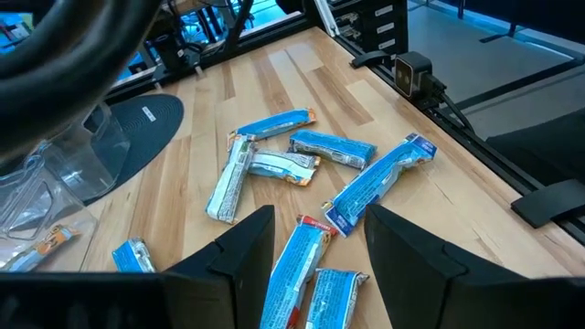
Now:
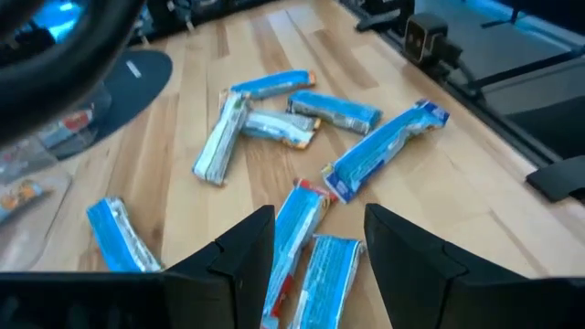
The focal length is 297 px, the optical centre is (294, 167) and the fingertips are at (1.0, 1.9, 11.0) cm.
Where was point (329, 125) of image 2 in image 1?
[328, 162]
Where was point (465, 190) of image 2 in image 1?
[455, 219]
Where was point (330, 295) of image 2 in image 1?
[332, 326]
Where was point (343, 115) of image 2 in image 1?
[340, 152]
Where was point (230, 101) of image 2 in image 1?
[238, 143]
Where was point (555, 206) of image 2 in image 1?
[538, 232]
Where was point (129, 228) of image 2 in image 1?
[151, 269]
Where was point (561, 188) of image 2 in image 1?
[543, 214]
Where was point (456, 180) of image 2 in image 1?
[446, 209]
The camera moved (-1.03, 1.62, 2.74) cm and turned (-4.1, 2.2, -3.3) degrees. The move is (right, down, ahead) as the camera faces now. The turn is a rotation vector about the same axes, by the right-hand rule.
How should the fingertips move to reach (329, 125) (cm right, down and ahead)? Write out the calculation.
Match in image 1: (328, 162)
Lens distortion: small
With the camera's turn undone = (328, 162) rotated by (4.1, -2.2, 3.3) degrees = (317, 142)
Parallax in y = 142 − 125 = 17 px
Pixels from centre = 142 − 167 = -25 px
Depth = (focal length × move down − pixels from centre × move ahead) / parallax = (297 × 1.62 − (-25) × 2.74) / 17 = (481.14 − (-68.5)) / 17 = 549.64 / 17 = 32.3 cm
Right of the camera = (x − centre x) × depth / focal length = (329 − 294) × 32.3 / 297 = 3.8 cm
Down from the camera = (y − centre y) × depth / focal length = (125 − 167) × 32.3 / 297 = -4.6 cm
Offset = (right, down, depth) − fingertips = (3.8, -4.6, 32.3) − (1.0, 1.9, 11.0) = (2.8, -6.5, 21.3) cm
Would closing now pinch that exact spot? no
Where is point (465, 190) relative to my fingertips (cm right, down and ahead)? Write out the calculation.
Match in image 1: (455, 219)
Lens distortion: small
With the camera's turn undone = (455, 219) rotated by (4.1, -2.2, 3.3) degrees = (436, 205)
Parallax in x = 436 − 465 = -29 px
Pixels from centre = 436 − 294 = 142 px
Depth = (focal length × move right − pixels from centre × move ahead) / parallax = (297 × (-1.03) − 142 × 2.74) / (-29) = (-305.91 − 389.08) / (-29) = -694.99 / (-29) = 24.0 cm
Right of the camera ≈ 14.0 cm
Down from the camera ≈ 1.9 cm
Offset = (right, down, depth) − fingertips = (14.0, 1.9, 24.0) − (1.0, 1.9, 11.0) = (13.0, 0.0, 13.0) cm
Would closing now pinch that exact spot? no
